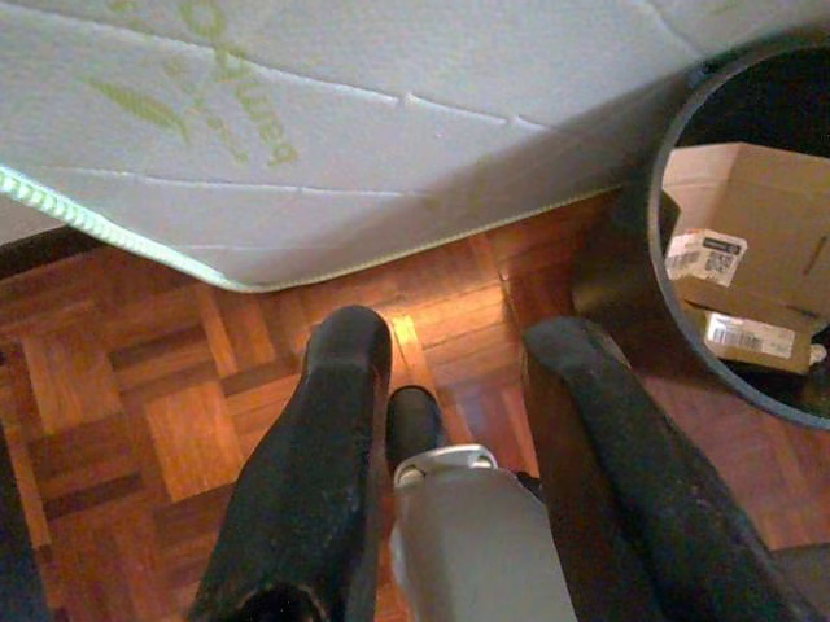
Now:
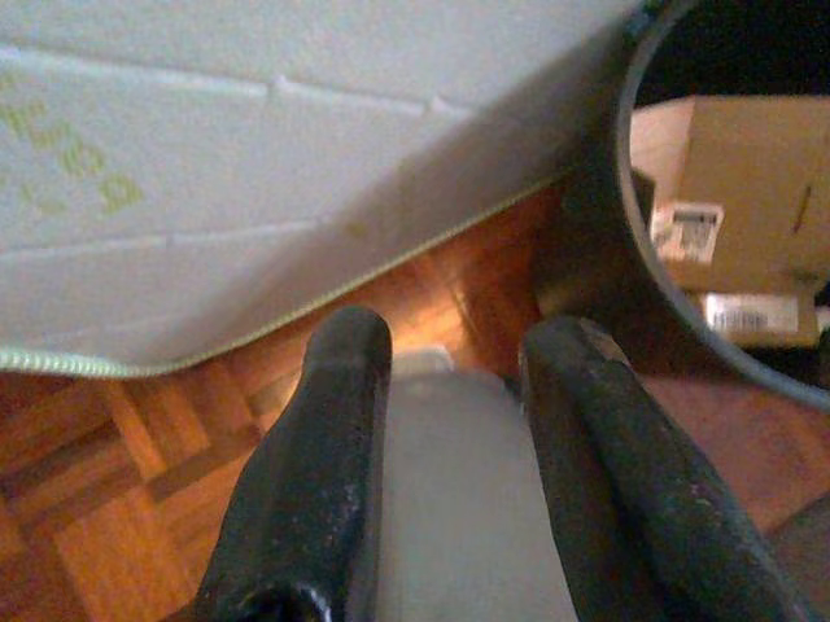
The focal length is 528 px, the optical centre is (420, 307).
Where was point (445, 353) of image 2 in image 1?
[484, 323]
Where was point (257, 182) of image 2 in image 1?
[371, 159]
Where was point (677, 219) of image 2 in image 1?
[706, 245]
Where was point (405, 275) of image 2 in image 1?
[461, 249]
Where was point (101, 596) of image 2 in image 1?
[172, 460]
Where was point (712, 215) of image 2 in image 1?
[736, 247]
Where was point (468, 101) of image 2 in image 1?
[542, 121]
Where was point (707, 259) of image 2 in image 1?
[725, 284]
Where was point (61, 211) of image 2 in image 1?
[245, 161]
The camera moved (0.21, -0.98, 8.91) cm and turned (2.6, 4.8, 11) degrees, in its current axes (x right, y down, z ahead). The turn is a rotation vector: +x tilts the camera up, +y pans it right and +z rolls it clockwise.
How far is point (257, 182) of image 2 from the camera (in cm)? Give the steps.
In image 1: (371, 159)
Lens distortion: small
With the camera's turn undone = (371, 159) rotated by (-2.6, -4.8, -11) degrees = (302, 199)
Parallax in x = 302 − 257 = 45 px
Pixels from centre = 302 − 420 = -118 px
Depth = (focal length × move right − pixels from centre × move ahead) / parallax = (528 × 0.21 − (-118) × 8.91) / 45 = (110.88 − (-1051.38)) / 45 = 1162.26 / 45 = 25.8 cm
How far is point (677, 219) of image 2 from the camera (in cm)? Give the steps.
In image 1: (706, 245)
Lens distortion: small
With the camera's turn undone = (706, 245) rotated by (-2.6, -4.8, -11) degrees = (636, 224)
Parallax in x = 636 − 677 = -41 px
Pixels from centre = 636 − 420 = 216 px
Depth = (focal length × move right − pixels from centre × move ahead) / parallax = (528 × 0.21 − 216 × 8.91) / (-41) = (110.88 − 1924.56) / (-41) = -1813.68 / (-41) = 44.2 cm
